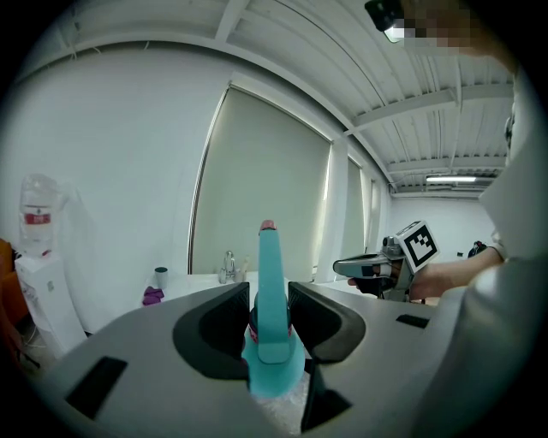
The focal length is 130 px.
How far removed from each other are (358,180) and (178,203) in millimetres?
2609

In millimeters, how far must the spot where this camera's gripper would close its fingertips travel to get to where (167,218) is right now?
857

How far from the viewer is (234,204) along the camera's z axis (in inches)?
39.86

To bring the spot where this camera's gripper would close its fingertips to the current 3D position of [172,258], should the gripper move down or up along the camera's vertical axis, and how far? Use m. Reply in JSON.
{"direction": "down", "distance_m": 0.199}

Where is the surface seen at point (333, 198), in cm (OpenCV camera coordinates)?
(76.5, -25.9, 156.2)

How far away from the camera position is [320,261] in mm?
1565

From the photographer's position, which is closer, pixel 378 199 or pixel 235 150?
pixel 235 150

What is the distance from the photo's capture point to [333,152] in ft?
5.358

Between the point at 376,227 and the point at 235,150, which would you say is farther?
the point at 376,227

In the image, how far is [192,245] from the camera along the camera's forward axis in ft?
2.820

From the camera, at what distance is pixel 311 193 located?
4.800ft

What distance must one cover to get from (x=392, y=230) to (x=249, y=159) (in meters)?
4.358

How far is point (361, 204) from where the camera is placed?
2121 millimetres

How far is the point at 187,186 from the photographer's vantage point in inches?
27.97

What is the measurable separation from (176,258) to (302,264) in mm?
1252

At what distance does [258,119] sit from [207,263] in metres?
1.373

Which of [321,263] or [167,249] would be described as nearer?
[167,249]

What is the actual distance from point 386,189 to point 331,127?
2801mm

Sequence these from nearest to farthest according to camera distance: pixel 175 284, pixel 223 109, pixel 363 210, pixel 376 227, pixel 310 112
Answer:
pixel 175 284 < pixel 223 109 < pixel 310 112 < pixel 363 210 < pixel 376 227

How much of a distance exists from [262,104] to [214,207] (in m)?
1.152

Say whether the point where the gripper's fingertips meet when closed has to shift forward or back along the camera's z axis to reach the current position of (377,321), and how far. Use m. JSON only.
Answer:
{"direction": "back", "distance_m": 0.066}

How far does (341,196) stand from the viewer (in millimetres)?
1561

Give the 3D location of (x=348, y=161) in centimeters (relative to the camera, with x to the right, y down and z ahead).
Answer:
(126.0, -97.4, 188.9)

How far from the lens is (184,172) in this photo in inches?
27.31

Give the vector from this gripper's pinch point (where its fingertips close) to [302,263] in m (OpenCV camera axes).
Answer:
(0.329, 0.474, 1.338)

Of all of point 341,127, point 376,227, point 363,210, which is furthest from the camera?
point 376,227

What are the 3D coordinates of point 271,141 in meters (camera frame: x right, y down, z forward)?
(-0.020, -0.762, 1.157)
